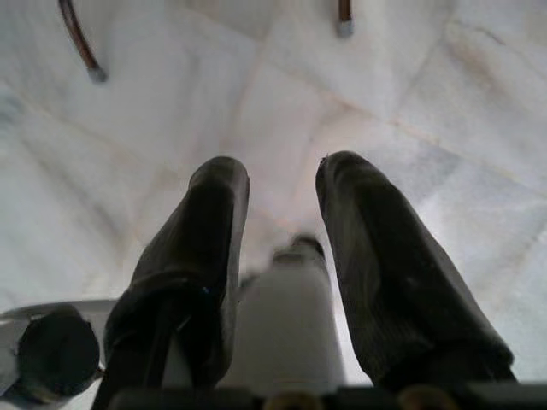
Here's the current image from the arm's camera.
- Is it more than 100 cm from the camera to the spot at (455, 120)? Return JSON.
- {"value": false}
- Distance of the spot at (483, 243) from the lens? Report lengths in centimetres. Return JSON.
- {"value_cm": 63.5}
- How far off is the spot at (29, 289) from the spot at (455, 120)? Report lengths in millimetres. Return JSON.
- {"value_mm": 915}
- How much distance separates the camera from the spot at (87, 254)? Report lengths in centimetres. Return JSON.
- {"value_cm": 69.6}
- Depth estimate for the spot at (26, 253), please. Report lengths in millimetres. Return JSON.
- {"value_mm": 730}
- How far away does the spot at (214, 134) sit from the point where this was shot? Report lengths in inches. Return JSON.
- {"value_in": 25.7}
